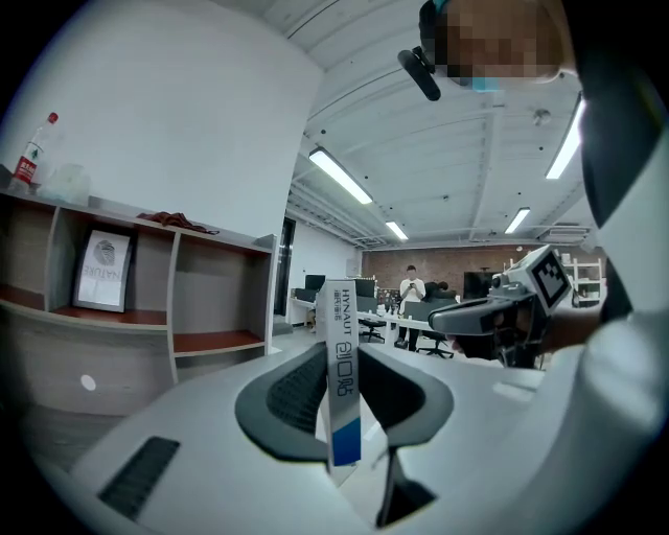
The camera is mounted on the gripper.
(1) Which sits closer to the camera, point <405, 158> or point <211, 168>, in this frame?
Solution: Of point <405, 158> and point <211, 168>, the shallower in depth is point <211, 168>.
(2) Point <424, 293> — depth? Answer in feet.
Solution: Point <424, 293> has a depth from the camera of 8.6 ft.
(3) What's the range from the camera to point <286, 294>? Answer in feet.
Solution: Along the camera's viewing axis, point <286, 294> is 12.3 ft out.
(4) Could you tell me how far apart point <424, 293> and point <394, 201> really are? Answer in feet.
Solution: A straight line from point <424, 293> to point <394, 201> would be 6.2 ft long.
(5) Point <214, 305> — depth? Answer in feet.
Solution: The distance from the camera to point <214, 305> comes out to 1.4 ft.
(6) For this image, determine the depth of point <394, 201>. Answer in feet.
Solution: From the lens, point <394, 201> is about 9.8 ft away.
